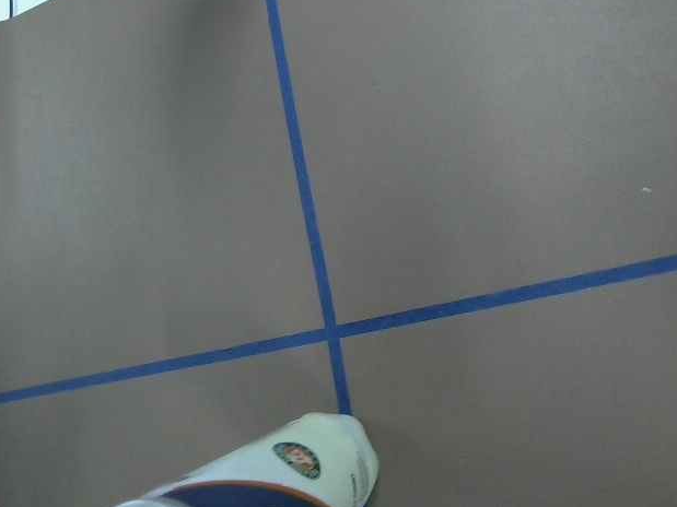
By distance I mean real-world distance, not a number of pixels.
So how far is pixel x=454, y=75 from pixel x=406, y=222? 119 mm.
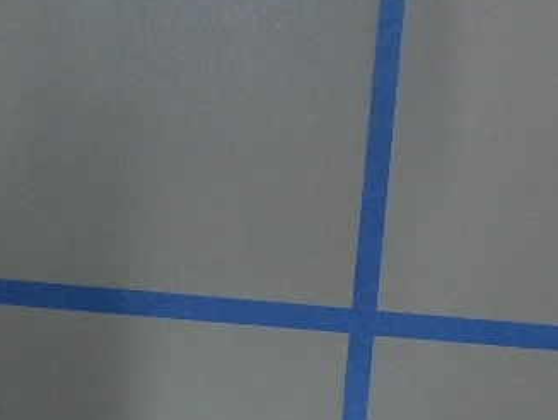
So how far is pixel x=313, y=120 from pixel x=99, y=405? 142 mm.
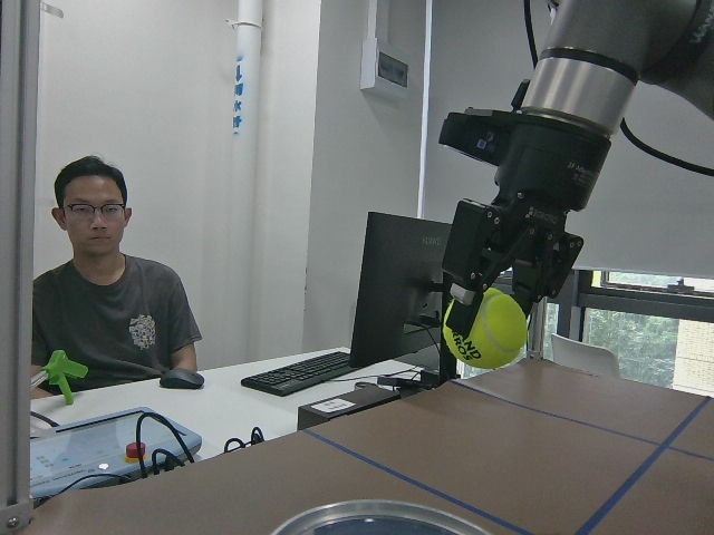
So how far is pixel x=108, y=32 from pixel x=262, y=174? 883 mm.
